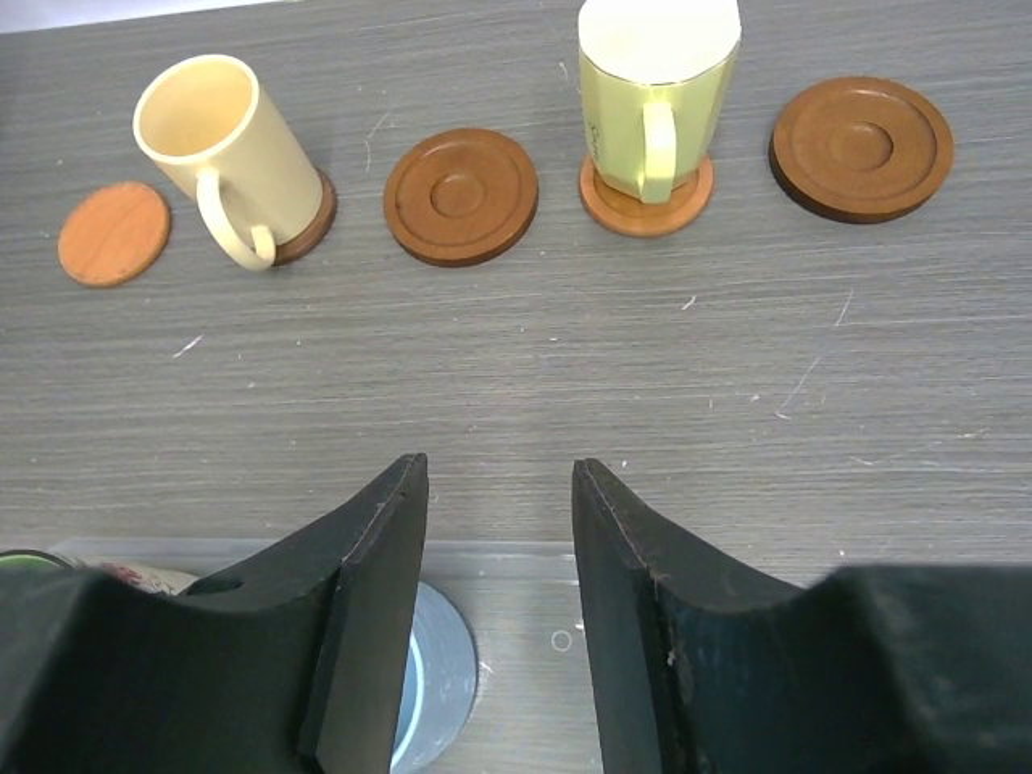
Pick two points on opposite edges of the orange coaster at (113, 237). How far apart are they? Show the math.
Actual size: about 8.9 cm
Edge pixels: (72, 276), (156, 192)
Size in pixels = sqrt((156 - 72)^2 + (276 - 192)^2) = 119 px
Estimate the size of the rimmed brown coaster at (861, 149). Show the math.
Actual size: about 10.7 cm
Edge pixels: (778, 122), (945, 177)
Size in pixels = sqrt((945 - 778)^2 + (177 - 122)^2) = 176 px
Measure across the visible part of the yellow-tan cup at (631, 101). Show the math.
Actual size: about 7.5 cm
Edge pixels: (582, 101), (721, 101)
Size in pixels = 721 - 582 = 139 px
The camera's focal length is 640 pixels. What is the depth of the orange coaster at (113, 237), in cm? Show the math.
Depth = focal length * actual size / size in pixels = 640 * 8.9 / 119 = 47.9 cm
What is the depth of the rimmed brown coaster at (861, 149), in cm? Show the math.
Depth = focal length * actual size / size in pixels = 640 * 10.7 / 176 = 38.9 cm
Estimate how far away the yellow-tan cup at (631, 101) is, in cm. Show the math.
Depth = focal length * actual size / size in pixels = 640 * 7.5 / 139 = 34.5 cm
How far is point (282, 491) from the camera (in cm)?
39.5
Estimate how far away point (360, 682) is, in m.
0.083
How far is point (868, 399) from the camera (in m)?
0.363
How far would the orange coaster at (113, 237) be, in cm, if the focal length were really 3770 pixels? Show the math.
Depth = focal length * actual size / size in pixels = 3770 * 8.9 / 119 = 282.0 cm
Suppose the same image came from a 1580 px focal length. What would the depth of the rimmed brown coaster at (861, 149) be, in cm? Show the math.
Depth = focal length * actual size / size in pixels = 1580 * 10.7 / 176 = 96.1 cm
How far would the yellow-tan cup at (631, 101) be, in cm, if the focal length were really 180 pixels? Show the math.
Depth = focal length * actual size / size in pixels = 180 * 7.5 / 139 = 9.7 cm
